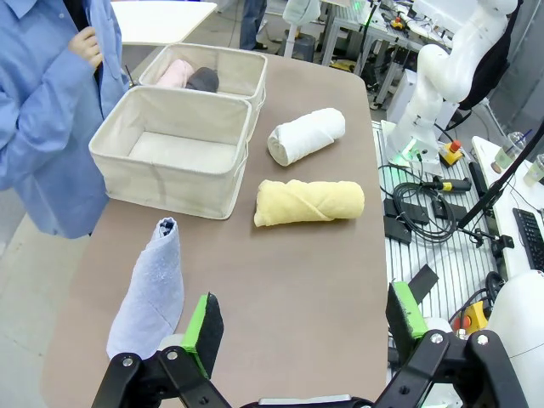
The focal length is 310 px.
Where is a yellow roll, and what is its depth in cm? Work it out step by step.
Position in the image: (295, 201)
Edge pixels: (257, 203), (364, 203)
Size in pixels = 364 − 257 = 107 px
Actual size ≈ 21.6 cm
Depth = focal length × actual size ÷ size in pixels = 310 × 21.6 ÷ 107 = 62.6 cm
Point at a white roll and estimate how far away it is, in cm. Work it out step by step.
Position in the image: (299, 138)
Edge pixels: (298, 118), (314, 150)
Size in pixels = √((314 − 298)² + (150 − 118)²) = 36 px
Actual size ≈ 8.5 cm
Depth = focal length × actual size ÷ size in pixels = 310 × 8.5 ÷ 36 = 73.2 cm
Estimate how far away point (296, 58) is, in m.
2.352
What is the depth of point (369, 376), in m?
0.466
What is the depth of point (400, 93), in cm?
214.4
